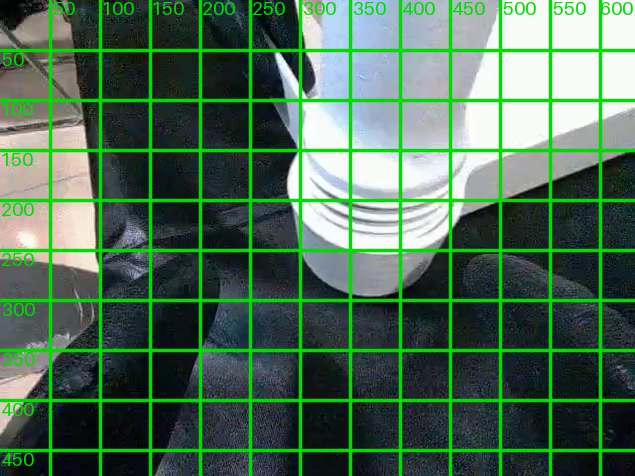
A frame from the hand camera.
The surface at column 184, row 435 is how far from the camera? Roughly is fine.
13 cm
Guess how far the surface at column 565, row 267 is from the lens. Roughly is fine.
16 cm
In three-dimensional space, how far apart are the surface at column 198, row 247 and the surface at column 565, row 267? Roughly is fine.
15 cm
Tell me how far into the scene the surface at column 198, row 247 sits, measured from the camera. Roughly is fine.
17 cm
